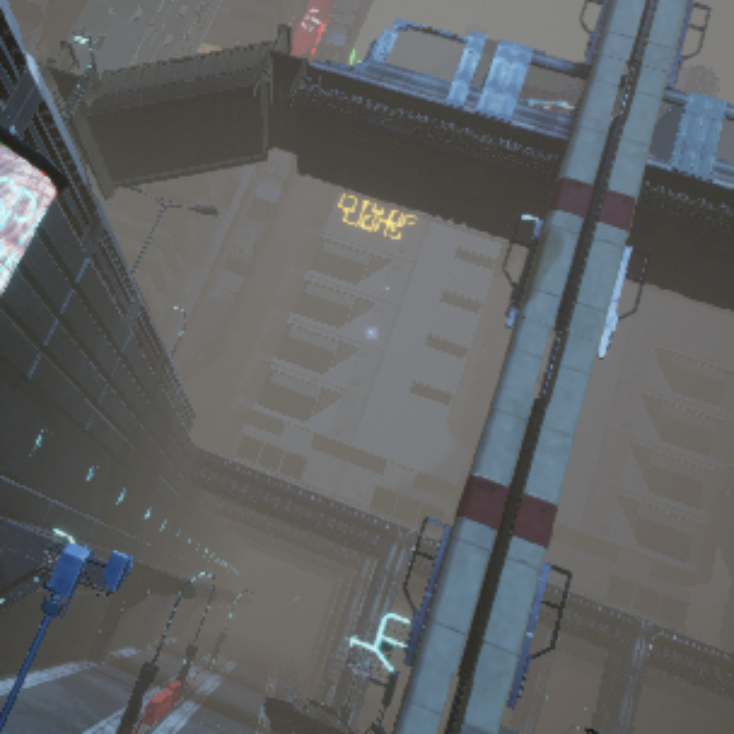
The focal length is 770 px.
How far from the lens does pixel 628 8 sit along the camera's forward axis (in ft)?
81.1

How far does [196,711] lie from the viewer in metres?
34.9

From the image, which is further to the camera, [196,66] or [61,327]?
[196,66]

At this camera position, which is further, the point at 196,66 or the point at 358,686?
the point at 358,686

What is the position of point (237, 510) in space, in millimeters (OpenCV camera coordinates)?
(-10414, 11017, 59664)

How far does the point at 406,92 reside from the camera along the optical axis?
78.9ft

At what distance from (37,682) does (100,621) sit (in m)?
9.93

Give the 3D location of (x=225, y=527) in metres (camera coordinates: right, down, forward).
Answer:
(-14.12, 15.35, 74.16)

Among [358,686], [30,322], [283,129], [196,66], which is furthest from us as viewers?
[358,686]

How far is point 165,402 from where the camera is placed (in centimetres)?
3321

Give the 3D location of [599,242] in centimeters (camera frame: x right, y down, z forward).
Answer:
(614, -348, 2222)

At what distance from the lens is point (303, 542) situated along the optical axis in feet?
197

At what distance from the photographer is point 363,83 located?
78.9 ft

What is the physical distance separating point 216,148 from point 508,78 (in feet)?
33.8

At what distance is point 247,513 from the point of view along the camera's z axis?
5982 cm

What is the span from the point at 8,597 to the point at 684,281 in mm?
23437

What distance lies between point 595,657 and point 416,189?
147ft

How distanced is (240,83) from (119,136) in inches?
180

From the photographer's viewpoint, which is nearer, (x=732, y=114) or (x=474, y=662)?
(x=474, y=662)

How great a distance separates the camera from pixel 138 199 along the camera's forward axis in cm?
7557

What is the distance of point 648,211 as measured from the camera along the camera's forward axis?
2486cm

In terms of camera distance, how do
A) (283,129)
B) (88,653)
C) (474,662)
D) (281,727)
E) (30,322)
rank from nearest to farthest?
(30,322), (474,662), (283,129), (281,727), (88,653)

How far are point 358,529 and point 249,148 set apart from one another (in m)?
25.0
